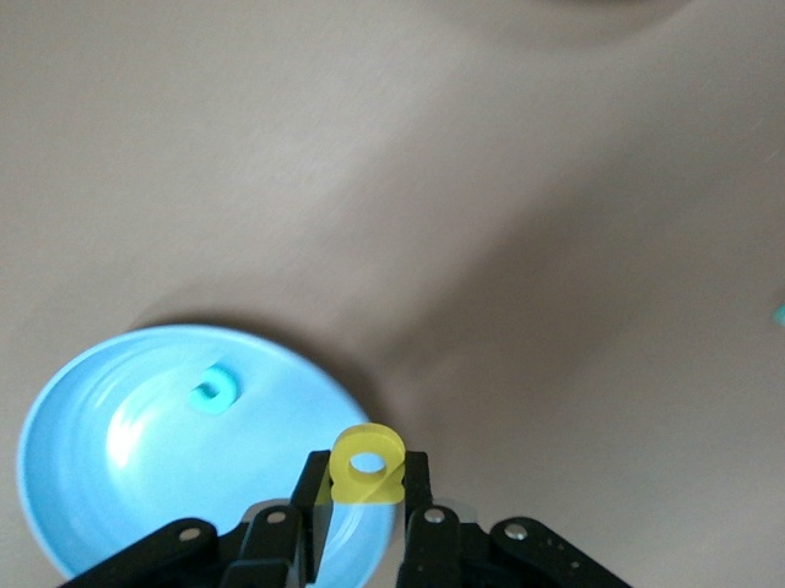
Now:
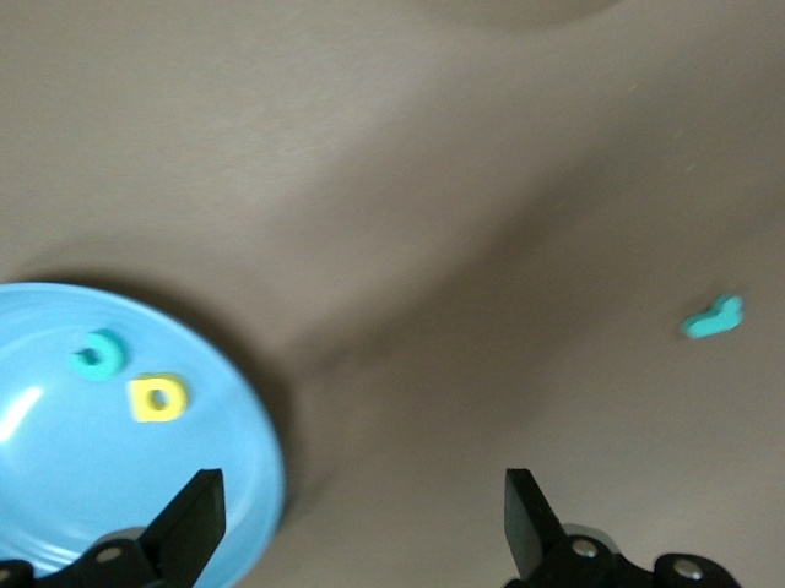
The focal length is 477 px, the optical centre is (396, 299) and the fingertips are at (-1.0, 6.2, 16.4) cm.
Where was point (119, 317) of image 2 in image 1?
[230, 350]
